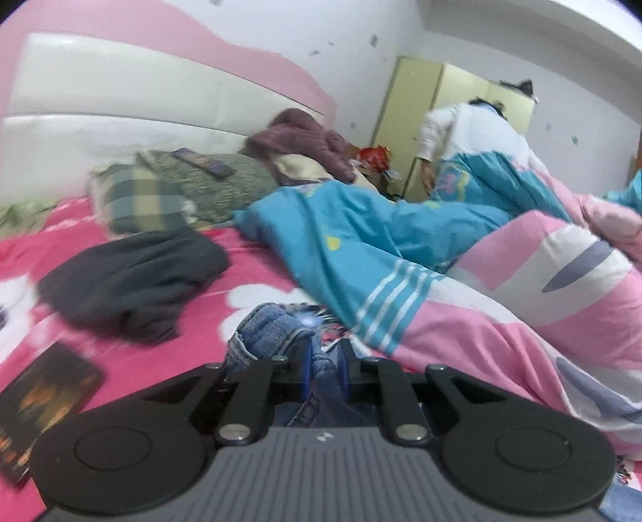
**Question:** Report the depth difference of point [527, 60] with respect to point [472, 486]. In inches, please.
**Answer:** 59.2

**Question:** What's the z-distance of point [117, 170] from the camera (inches)?
**Answer:** 21.1

**Question:** what is distance of point [115, 330] to the camera
In inches, please.
**Answer:** 10.5

**Question:** Point [347, 127] nearer to the lens than point [136, 459]? Reply YES or NO.
**Answer:** NO.

